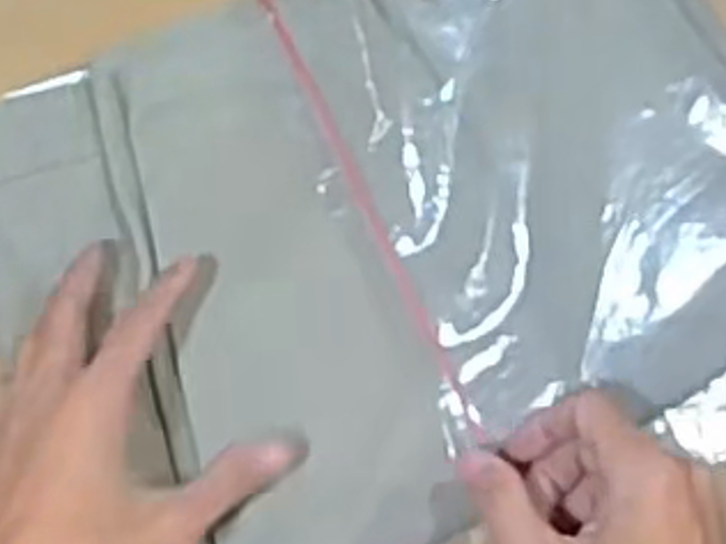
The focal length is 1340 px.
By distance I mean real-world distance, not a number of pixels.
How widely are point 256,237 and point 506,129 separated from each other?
0.417 feet

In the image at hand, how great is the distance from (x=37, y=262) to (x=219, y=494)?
0.496ft

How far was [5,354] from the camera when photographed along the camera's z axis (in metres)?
0.618

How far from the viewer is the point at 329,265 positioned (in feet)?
2.022

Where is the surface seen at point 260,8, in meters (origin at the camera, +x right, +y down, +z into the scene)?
(-0.051, -0.131, 0.663)

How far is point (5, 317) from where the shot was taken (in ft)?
2.023

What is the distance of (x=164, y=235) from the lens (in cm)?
62.7

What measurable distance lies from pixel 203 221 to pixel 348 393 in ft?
0.357

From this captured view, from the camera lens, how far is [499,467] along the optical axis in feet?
1.797

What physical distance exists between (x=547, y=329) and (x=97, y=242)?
8.26 inches

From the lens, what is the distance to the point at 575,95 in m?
0.627

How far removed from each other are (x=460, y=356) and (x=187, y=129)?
0.173 meters

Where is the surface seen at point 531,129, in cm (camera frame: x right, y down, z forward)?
(7.8, -6.6, 62.2)

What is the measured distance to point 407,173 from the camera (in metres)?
0.625

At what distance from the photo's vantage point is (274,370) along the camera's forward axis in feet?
1.977

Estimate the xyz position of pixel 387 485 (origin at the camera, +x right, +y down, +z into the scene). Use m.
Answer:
(0.010, 0.093, 0.580)

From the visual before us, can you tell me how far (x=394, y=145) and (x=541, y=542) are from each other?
0.672 ft

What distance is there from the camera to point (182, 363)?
1.990 ft
